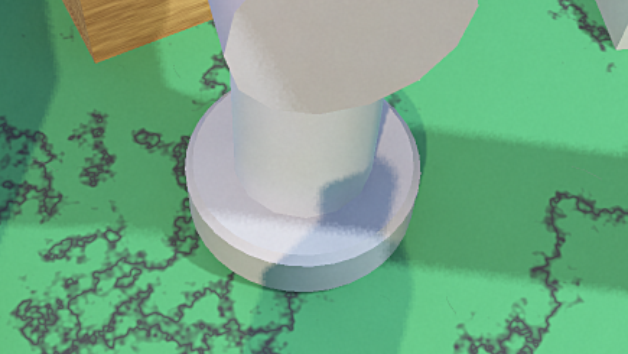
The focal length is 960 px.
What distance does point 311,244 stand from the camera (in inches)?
17.99

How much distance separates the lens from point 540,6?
0.59 meters

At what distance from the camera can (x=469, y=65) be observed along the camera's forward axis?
56.7 centimetres

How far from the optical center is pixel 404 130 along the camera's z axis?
496 millimetres

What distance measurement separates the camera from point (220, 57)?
0.56 metres

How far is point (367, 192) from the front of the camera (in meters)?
0.47

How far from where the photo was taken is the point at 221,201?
0.47 m

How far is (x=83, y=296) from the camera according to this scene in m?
0.47

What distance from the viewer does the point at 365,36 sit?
1.120ft
